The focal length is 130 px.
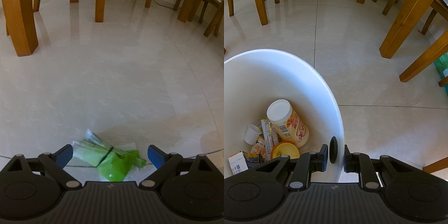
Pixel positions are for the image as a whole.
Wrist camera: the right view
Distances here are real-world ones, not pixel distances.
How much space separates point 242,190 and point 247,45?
2.084 feet

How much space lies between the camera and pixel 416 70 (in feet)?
1.49

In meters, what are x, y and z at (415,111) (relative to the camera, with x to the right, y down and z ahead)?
(0.339, -0.009, 0.474)

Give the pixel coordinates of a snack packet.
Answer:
[269, 134]

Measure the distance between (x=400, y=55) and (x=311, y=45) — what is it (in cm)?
46.2

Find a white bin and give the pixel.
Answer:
[287, 56]

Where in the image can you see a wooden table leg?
[399,31]

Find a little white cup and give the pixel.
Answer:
[251, 134]

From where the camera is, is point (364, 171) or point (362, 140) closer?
point (364, 171)

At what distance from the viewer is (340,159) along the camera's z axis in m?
0.10

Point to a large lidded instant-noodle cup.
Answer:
(287,120)

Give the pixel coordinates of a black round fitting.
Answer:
(333, 149)

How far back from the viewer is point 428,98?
1.730ft

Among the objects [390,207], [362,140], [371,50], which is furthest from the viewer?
[371,50]

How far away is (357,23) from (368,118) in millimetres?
582

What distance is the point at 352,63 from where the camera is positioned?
48.5cm

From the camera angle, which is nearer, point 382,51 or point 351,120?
point 351,120

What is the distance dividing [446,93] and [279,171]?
94.1 cm

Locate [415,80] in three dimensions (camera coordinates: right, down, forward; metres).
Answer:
(0.399, -0.163, 0.547)

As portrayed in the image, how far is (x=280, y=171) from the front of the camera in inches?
2.58

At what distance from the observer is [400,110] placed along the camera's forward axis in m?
0.45

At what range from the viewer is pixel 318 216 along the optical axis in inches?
1.44

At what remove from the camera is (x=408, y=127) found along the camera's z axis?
0.44m
